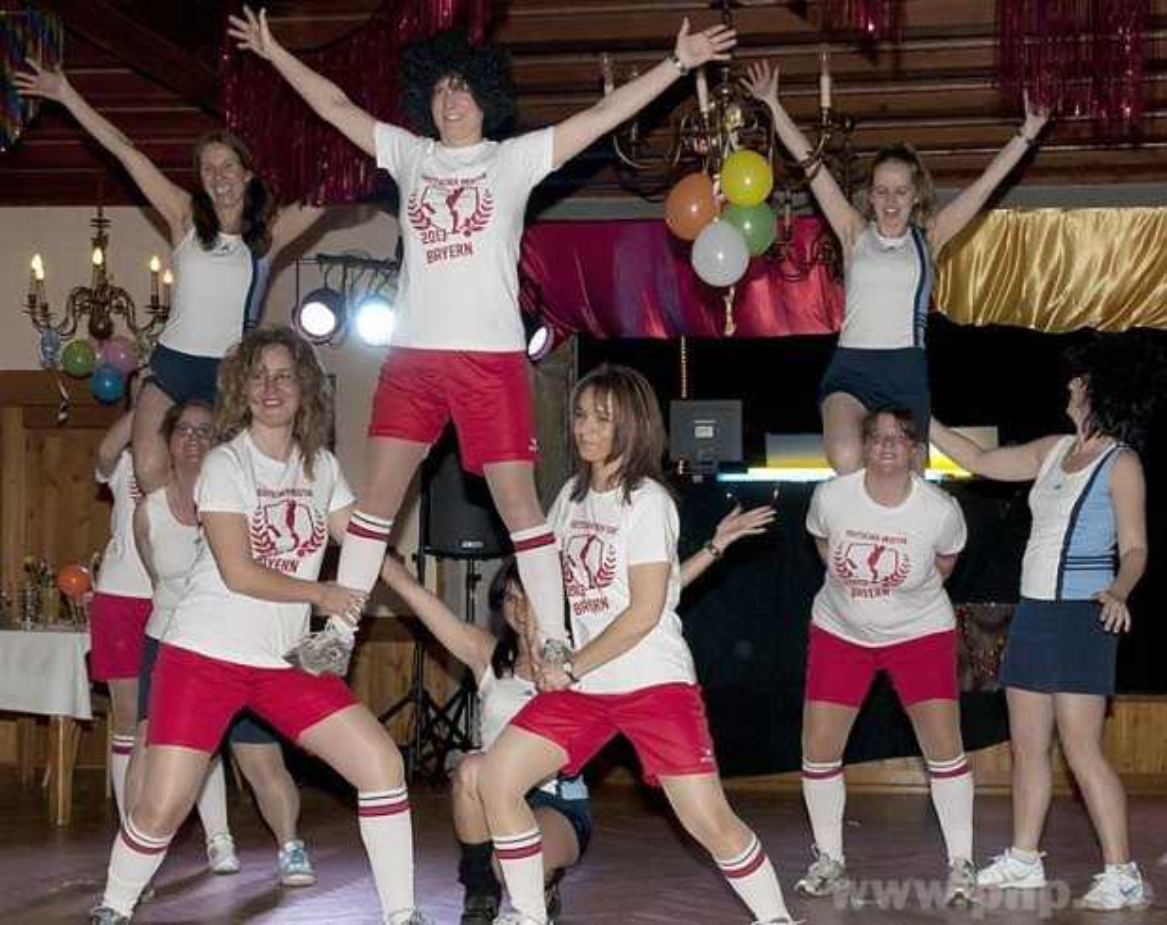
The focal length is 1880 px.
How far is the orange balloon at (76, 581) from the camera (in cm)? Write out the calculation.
Edges: (74, 563), (74, 599)
Real size ≈ 15.9 cm
Size in pixels = 599 - 563 = 36 px
Distance = focal length * real size / size in pixels = 1880 * 15.9 / 36 = 830.3 cm
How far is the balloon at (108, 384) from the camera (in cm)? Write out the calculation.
Edges: (107, 363), (107, 404)
Real size ≈ 21.2 cm
Size in pixels = 404 - 363 = 41 px
Distance = focal length * real size / size in pixels = 1880 * 21.2 / 41 = 972.1 cm
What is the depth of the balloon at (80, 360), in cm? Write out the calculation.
Edges: (78, 338), (78, 378)
Real size ≈ 20.9 cm
Size in pixels = 378 - 338 = 40 px
Distance = focal length * real size / size in pixels = 1880 * 20.9 / 40 = 982.3 cm
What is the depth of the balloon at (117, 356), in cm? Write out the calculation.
Edges: (121, 334), (121, 373)
Real size ≈ 20.3 cm
Size in pixels = 373 - 334 = 39 px
Distance = focal length * real size / size in pixels = 1880 * 20.3 / 39 = 978.6 cm
